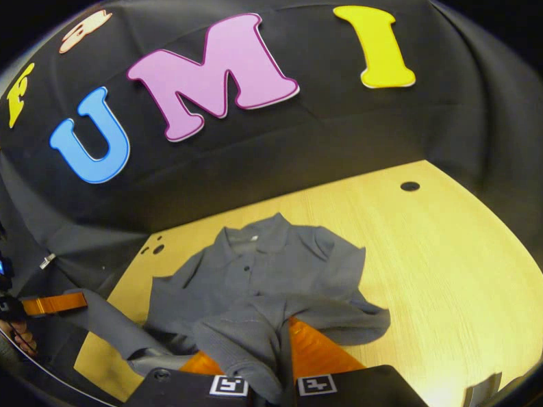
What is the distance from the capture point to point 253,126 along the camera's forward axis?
0.523 metres

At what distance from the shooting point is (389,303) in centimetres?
27.8

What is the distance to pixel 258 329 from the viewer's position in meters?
0.114

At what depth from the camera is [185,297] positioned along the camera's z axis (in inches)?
17.34

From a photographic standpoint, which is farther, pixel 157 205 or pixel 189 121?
pixel 157 205

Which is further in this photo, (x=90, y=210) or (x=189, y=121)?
(x=90, y=210)

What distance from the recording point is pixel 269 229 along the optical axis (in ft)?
1.850

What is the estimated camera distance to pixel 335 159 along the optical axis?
621mm

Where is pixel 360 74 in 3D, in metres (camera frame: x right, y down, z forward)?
(0.218, -0.367, 0.423)

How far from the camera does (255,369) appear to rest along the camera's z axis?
0.218 ft

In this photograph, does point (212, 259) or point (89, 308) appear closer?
point (89, 308)

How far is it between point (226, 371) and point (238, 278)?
0.407m

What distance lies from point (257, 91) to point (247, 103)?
0.041 metres

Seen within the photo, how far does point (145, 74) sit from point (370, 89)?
0.547 metres

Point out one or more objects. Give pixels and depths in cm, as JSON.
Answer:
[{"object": "shirt", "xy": [310, 278], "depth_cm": 36.3}, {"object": "cloth", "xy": [250, 334], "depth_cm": 10.7}]

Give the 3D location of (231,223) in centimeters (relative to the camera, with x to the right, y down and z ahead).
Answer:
(-12.9, 7.1, 69.0)

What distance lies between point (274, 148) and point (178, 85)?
0.314 metres

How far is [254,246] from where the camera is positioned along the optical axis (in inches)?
21.05
